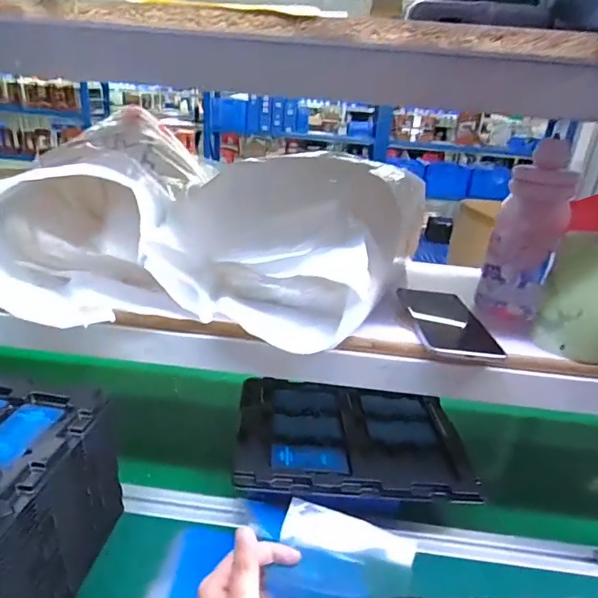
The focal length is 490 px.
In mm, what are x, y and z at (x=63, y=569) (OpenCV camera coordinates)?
(-214, 245, 425)

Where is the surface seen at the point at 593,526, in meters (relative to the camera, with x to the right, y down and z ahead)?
(0.364, 0.281, 0.611)

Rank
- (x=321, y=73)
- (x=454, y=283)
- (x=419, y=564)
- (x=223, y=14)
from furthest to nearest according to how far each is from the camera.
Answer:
(x=321, y=73) > (x=454, y=283) > (x=419, y=564) > (x=223, y=14)

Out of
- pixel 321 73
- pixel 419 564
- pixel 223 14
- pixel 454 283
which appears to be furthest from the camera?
pixel 321 73

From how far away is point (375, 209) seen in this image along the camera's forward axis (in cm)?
55.9

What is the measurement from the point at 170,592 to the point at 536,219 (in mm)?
539

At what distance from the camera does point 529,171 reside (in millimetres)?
542

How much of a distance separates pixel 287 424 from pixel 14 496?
1.093ft

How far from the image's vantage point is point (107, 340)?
20.49 inches

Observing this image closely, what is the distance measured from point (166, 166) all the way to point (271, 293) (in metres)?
0.198

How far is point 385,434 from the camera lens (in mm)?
662

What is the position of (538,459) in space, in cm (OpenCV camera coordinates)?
(47.8, 32.3, 99.2)

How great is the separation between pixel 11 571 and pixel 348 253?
0.373 meters

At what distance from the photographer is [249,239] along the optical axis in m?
0.540

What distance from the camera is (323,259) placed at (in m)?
0.466

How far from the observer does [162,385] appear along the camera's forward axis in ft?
2.664

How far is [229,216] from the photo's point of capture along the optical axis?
54.2 centimetres

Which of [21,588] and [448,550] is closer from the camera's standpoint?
[21,588]

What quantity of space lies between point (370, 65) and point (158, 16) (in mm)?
975

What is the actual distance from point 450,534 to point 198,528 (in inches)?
11.53

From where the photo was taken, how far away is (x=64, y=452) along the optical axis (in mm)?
414

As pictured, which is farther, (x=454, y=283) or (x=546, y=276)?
(x=454, y=283)

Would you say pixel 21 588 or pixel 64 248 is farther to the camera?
pixel 64 248
